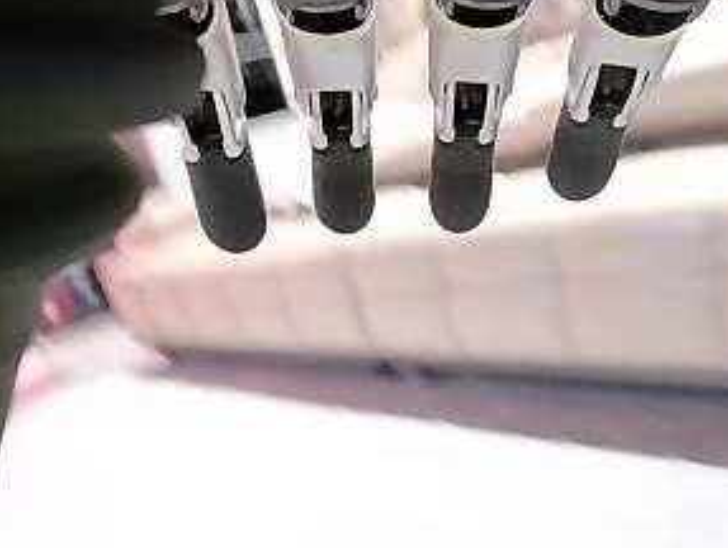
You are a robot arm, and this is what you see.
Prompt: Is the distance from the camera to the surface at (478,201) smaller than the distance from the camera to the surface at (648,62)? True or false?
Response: False.

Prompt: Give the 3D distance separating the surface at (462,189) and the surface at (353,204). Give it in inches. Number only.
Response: 1

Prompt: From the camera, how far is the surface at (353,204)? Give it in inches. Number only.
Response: 8

